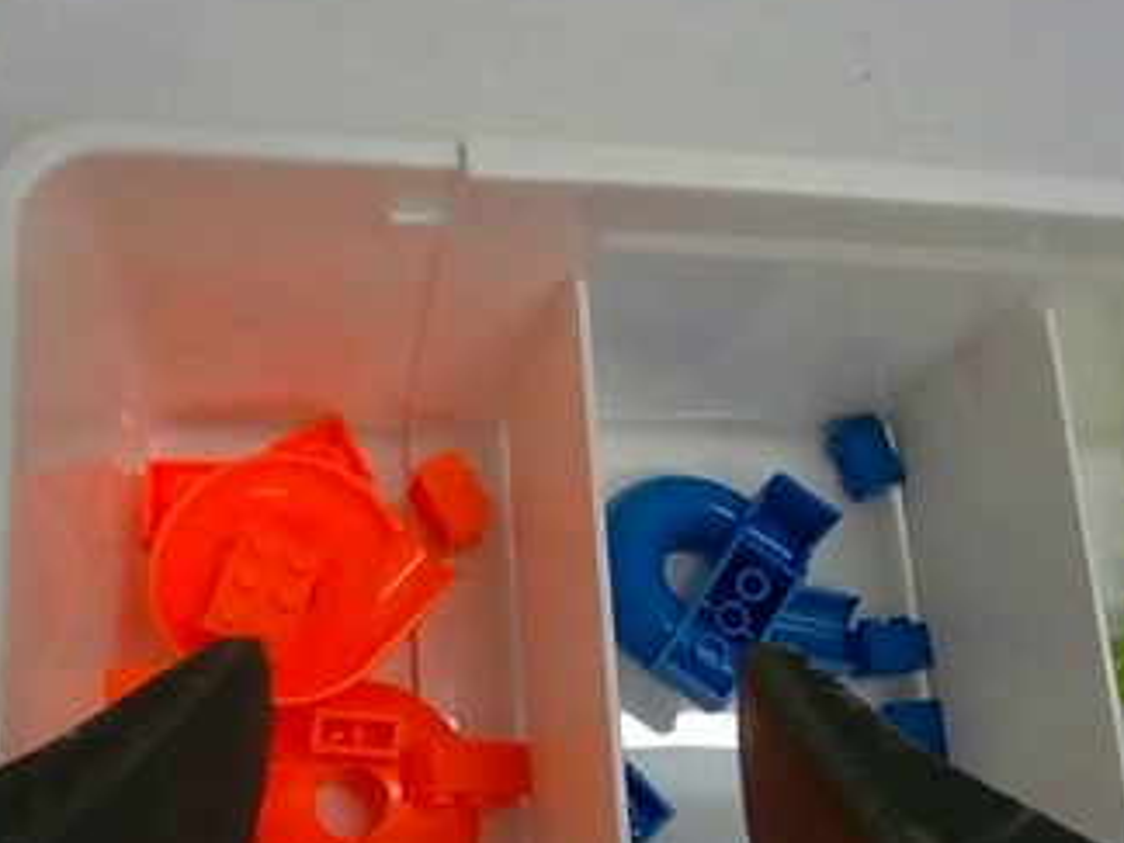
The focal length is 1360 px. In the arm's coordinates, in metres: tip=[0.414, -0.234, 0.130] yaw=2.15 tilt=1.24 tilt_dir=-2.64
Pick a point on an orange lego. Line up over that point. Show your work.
Orange lego: pixel (452, 504)
Spot straight below the gripper: (414, 800)
Offset right in the image ≈ 0.006 m
Offset up in the image ≈ 0.059 m
Image right, in the arm's axes = (cos(yaw), sin(yaw)) = (cos(2.15), sin(2.15)) = (-0.547, 0.837)
Image up, in the arm's axes = (-sin(yaw), cos(yaw)) = (-0.837, -0.547)
Move = offset right * image right + offset up * image up = 0.006 * (-0.547, 0.837) + 0.059 * (-0.837, -0.547) = (-0.053, -0.027) m
Goal = tip + move = (0.414, -0.234) + (-0.053, -0.027) = (0.361, -0.261) m
Length of the move = sqrt((-0.053)^2 + (-0.027)^2) = 0.059 m
Lined up before the move (within 0.02 m)? 0.059 >= 0.02, so no
